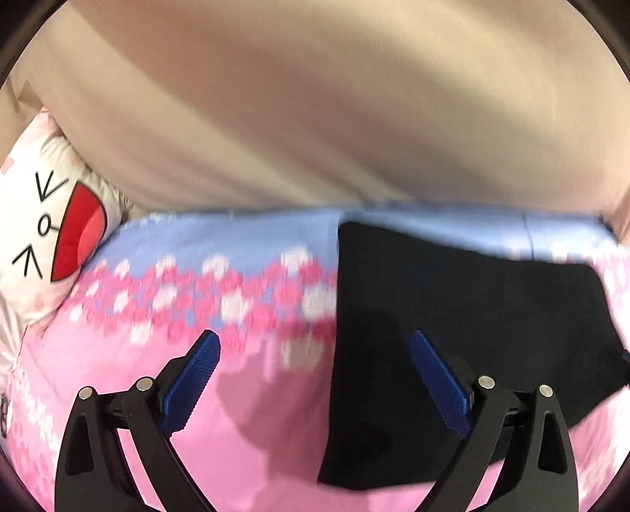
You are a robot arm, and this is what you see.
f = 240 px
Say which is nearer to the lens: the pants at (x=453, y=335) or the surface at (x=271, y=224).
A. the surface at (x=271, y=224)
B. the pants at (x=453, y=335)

B

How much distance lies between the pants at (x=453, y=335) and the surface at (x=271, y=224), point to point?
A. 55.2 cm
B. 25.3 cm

B

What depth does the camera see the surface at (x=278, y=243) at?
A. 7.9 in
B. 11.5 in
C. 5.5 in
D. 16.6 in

B

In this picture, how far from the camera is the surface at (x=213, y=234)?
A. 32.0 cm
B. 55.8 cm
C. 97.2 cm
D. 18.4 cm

A

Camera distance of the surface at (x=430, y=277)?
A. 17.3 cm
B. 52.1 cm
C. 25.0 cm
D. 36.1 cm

A

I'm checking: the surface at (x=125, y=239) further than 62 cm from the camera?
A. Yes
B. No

B

